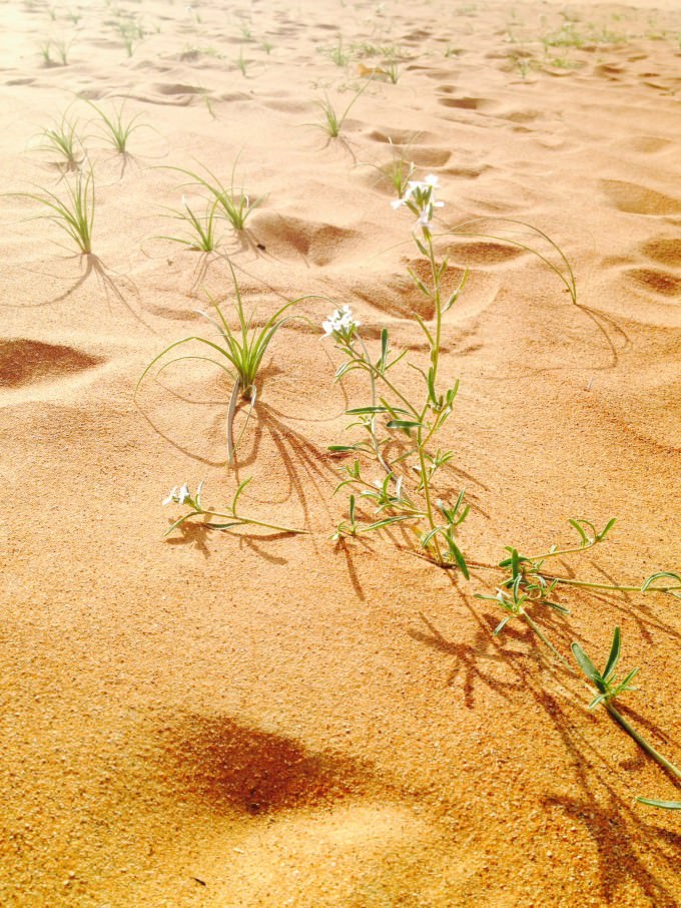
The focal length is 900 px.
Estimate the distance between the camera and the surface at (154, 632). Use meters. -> about 0.712 m
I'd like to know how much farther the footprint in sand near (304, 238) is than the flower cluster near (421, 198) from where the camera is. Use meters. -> about 0.641 m
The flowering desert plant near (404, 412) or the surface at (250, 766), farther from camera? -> the flowering desert plant near (404, 412)
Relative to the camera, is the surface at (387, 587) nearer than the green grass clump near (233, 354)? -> yes
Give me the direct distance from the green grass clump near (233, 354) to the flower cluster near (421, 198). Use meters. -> about 0.323 m
